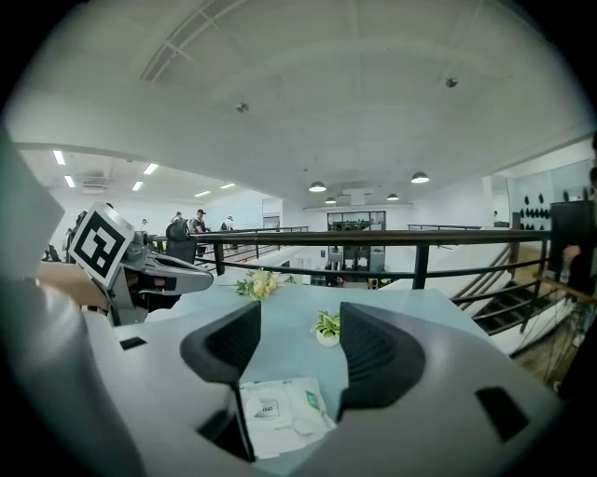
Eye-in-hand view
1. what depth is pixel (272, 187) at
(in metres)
about 4.670 m
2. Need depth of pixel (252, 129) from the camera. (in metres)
about 2.657 m
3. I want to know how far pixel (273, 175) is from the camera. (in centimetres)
about 437.3 cm
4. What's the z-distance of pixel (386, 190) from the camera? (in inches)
about 211.1 in
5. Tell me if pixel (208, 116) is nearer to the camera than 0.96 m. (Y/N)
N
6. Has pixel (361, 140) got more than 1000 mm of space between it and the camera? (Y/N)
Y
